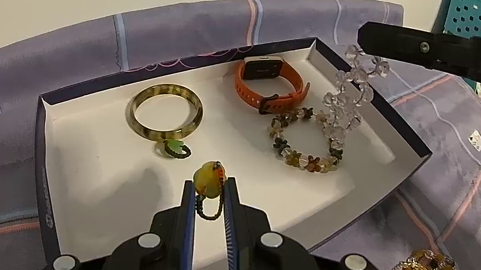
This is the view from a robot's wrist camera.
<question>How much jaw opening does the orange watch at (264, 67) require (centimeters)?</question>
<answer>6.9 cm.</answer>
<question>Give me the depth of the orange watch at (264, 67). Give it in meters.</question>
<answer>0.270 m.</answer>
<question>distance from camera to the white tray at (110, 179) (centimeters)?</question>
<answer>19.0 cm.</answer>
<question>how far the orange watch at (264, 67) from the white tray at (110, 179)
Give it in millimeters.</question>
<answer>181 mm.</answer>
